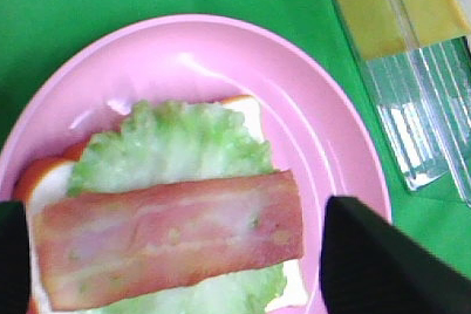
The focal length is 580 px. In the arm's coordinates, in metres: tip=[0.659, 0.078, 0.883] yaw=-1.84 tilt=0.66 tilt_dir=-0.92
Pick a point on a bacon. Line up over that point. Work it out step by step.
Bacon: at (107, 247)
Spot straight below the gripper: (35, 206)
Gap right in the picture ≈ 0.028 m
Gap up in the picture ≈ -0.016 m
Picture right, in the arm's axes = (cos(yaw), sin(yaw)) = (cos(-1.84), sin(-1.84)) = (-0.266, -0.964)
Picture up, in the arm's axes = (-sin(yaw), cos(yaw)) = (0.964, -0.266)
Move = gap right × picture right + gap up × picture up = 0.028 × (-0.266, -0.964) + (-0.016) × (0.964, -0.266) = (-0.023, -0.023) m
Goal = tip + move = (0.659, 0.078) + (-0.023, -0.023) = (0.636, 0.055) m
Length of the move = √((-0.023)² + (-0.023)²) = 0.033 m
Lined up to begin with (within 0.02 m)? 0.033 ≥ 0.02, so no
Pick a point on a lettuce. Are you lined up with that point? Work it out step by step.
Lettuce: at (169, 142)
Spot straight below the gripper: (35, 206)
Gap right in the picture ≈ 0.060 m
Gap up in the picture ≈ 0.028 m
Picture right, in the arm's axes = (cos(yaw), sin(yaw)) = (cos(-1.84), sin(-1.84)) = (-0.266, -0.964)
Picture up, in the arm's axes = (-sin(yaw), cos(yaw)) = (0.964, -0.266)
Move = gap right × picture right + gap up × picture up = 0.060 × (-0.266, -0.964) + 0.028 × (0.964, -0.266) = (0.011, -0.065) m
Goal = tip + move = (0.659, 0.078) + (0.011, -0.065) = (0.670, 0.013) m
Length of the move = √(0.011² + (-0.065)²) = 0.066 m
Lined up (within 0.02 m)? 0.066 ≥ 0.02, so no
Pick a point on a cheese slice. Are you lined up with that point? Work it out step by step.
Cheese slice: at (384, 28)
Spot straight below the gripper: (35, 206)
Gap right in the picture ≈ 0.195 m
Gap up in the picture ≈ 0.097 m
Picture right, in the arm's axes = (cos(yaw), sin(yaw)) = (cos(-1.84), sin(-1.84)) = (-0.266, -0.964)
Picture up, in the arm's axes = (-sin(yaw), cos(yaw)) = (0.964, -0.266)
Move = gap right × picture right + gap up × picture up = 0.195 × (-0.266, -0.964) + 0.097 × (0.964, -0.266) = (0.042, -0.214) m
Goal = tip + move = (0.659, 0.078) + (0.042, -0.214) = (0.701, -0.136) m
Length of the move = √(0.042² + (-0.214)²) = 0.218 m
Lined up (within 0.02 m)? 0.218 ≥ 0.02, so no
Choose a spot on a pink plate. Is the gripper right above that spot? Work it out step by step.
Pink plate: at (195, 57)
Spot straight below the gripper: (35, 206)
Gap right in the picture ≈ 0.081 m
Gap up in the picture ≈ 0.071 m
Picture right, in the arm's axes = (cos(yaw), sin(yaw)) = (cos(-1.84), sin(-1.84)) = (-0.266, -0.964)
Picture up, in the arm's axes = (-sin(yaw), cos(yaw)) = (0.964, -0.266)
Move = gap right × picture right + gap up × picture up = 0.081 × (-0.266, -0.964) + 0.071 × (0.964, -0.266) = (0.047, -0.097) m
Goal = tip + move = (0.659, 0.078) + (0.047, -0.097) = (0.706, -0.019) m
Length of the move = √(0.047² + (-0.097)²) = 0.108 m
Lined up (within 0.02 m)? 0.108 ≥ 0.02, so no
